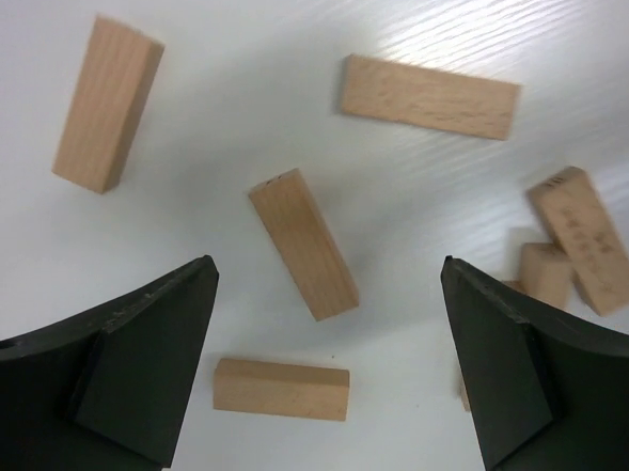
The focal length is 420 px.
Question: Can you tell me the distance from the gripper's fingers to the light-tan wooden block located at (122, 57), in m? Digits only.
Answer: 0.126

